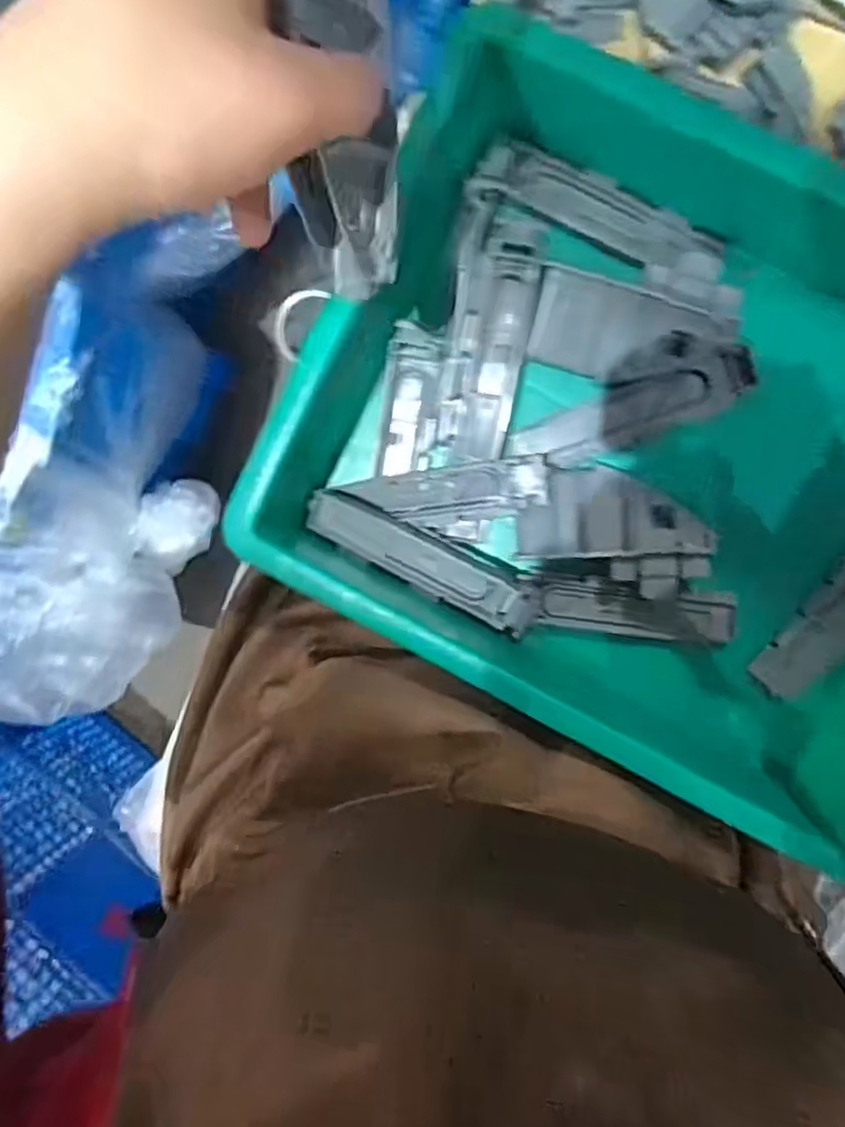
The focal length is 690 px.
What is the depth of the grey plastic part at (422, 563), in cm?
37.3
